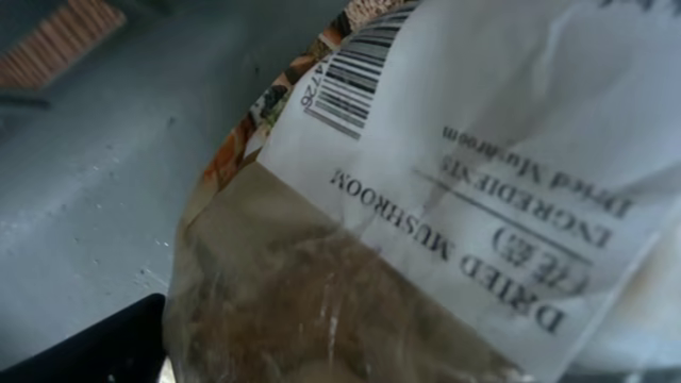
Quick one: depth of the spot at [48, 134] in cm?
8.7 cm
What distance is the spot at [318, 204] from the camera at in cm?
6.9 cm
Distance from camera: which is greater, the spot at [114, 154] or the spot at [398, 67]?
The spot at [114, 154]
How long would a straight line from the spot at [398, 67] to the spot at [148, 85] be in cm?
6.3 cm
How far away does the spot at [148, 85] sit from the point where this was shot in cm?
8.7 cm
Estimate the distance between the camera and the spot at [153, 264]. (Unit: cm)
10.4 cm
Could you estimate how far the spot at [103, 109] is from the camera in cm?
8.7 cm
